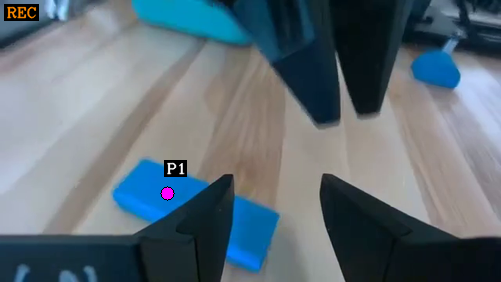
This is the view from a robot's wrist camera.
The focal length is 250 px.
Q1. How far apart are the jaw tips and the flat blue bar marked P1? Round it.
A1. 0.05 m

